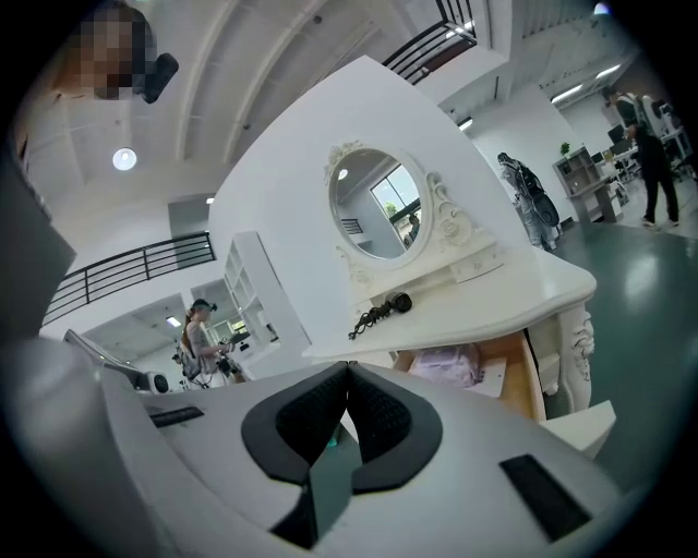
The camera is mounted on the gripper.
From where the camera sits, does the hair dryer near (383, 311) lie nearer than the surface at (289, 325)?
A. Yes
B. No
A

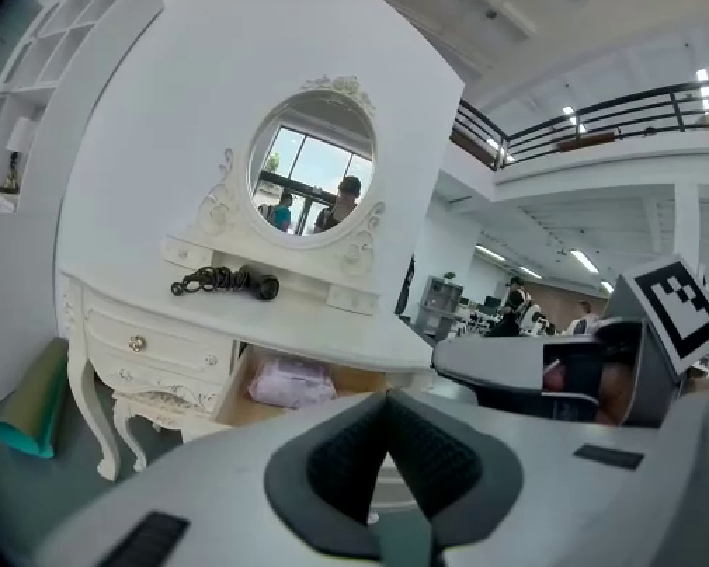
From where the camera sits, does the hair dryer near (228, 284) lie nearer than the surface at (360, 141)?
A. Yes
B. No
A

